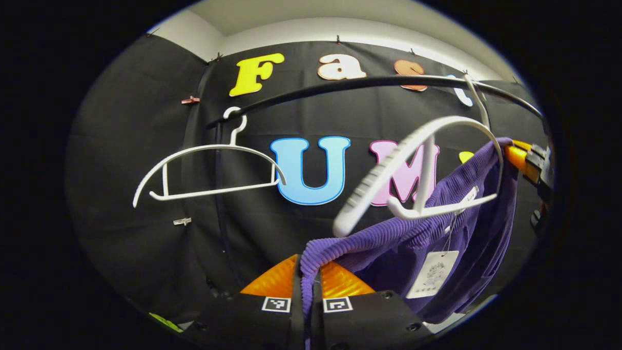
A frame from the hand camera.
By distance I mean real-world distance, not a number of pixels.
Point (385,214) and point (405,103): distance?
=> 0.571m
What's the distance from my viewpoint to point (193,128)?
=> 0.715m
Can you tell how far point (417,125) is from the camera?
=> 0.589m
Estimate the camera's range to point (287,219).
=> 0.616m
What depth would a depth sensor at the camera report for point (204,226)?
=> 0.666m
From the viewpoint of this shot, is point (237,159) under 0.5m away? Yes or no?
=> no
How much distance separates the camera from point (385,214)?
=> 0.566m
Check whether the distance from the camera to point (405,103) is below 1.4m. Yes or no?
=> yes
